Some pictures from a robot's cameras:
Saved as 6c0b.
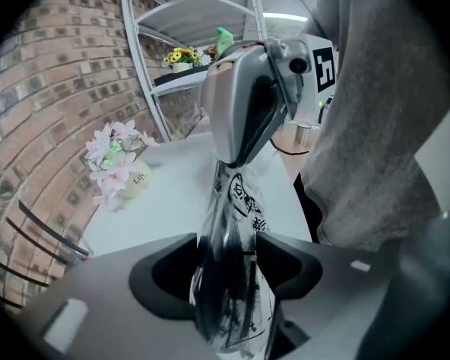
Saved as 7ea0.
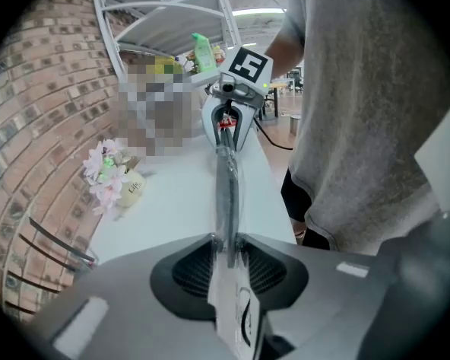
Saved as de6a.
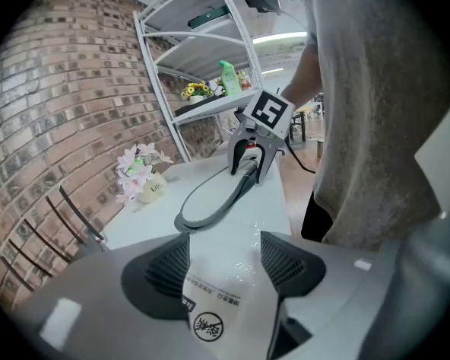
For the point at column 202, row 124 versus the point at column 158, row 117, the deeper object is the point at column 202, row 124.
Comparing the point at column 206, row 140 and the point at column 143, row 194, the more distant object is the point at column 206, row 140.
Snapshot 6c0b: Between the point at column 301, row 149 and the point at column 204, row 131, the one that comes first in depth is the point at column 204, row 131.
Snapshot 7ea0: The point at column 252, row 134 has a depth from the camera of 0.42 m.
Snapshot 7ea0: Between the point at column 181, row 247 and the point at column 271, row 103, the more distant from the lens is the point at column 271, row 103.
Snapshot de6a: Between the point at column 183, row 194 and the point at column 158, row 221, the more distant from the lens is the point at column 183, row 194.
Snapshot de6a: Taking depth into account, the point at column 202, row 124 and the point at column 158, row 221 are 1.10 m apart.
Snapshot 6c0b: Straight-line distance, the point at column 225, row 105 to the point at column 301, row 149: 2.07 m.
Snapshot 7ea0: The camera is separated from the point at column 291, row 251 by 0.07 m.
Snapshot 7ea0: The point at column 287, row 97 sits 3.52 m from the camera.
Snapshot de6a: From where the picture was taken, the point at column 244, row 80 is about 0.71 m away.
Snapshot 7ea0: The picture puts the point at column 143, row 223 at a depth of 0.25 m.
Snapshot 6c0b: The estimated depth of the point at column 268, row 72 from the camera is 0.08 m.
